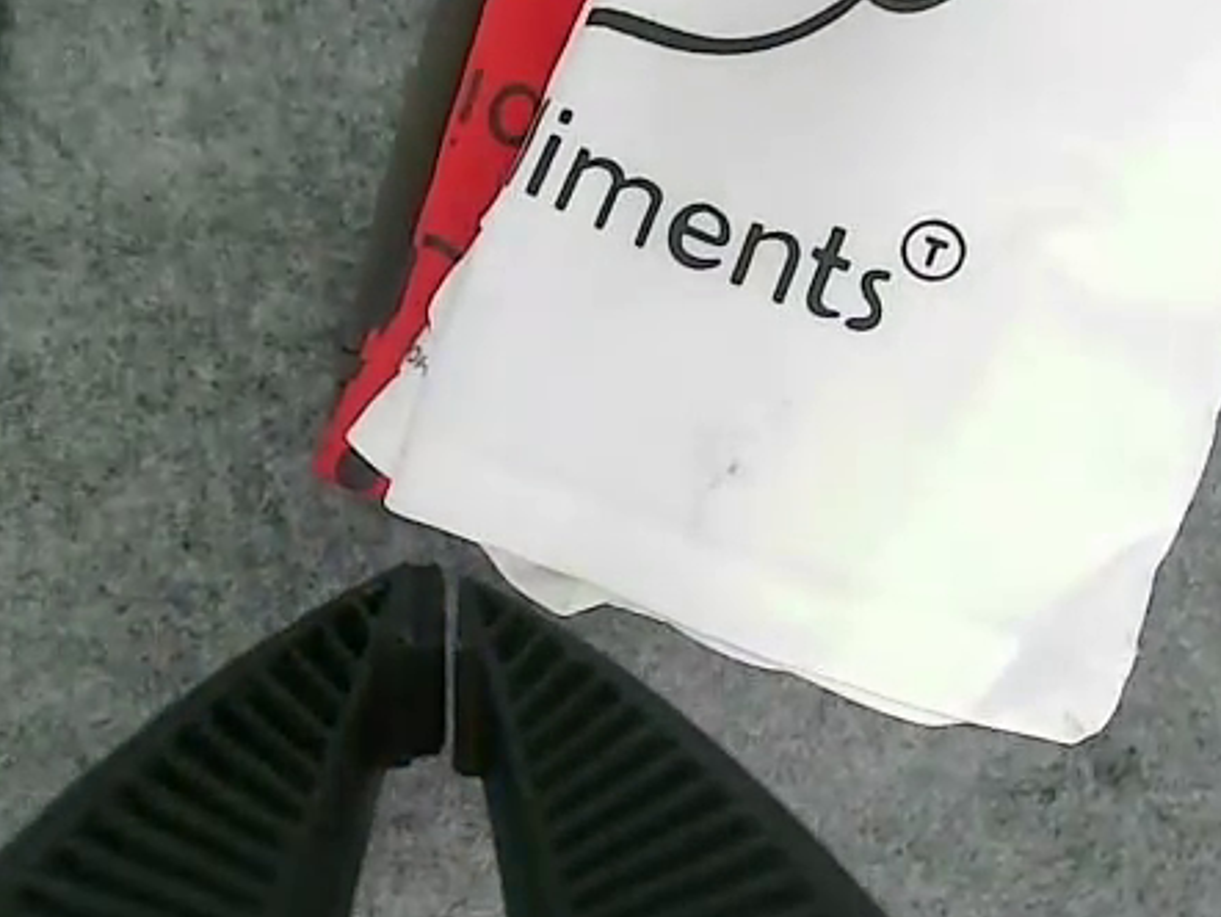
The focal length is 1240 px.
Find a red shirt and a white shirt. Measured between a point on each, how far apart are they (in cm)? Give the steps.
Red shirt: pixel (540, 67), depth ≈ 24.7 cm
White shirt: pixel (924, 291), depth ≈ 23.6 cm
Gap in the image plane ≈ 8.6 cm
Depth gap = 24.7 − 23.6 = 1.1 cm
Distance = √(gap in the image plane² + depth gap²) = √(8.6² + 1.1²) = 8.7 cm
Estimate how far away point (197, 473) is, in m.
0.272
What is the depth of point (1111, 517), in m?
0.233
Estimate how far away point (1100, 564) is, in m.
0.233
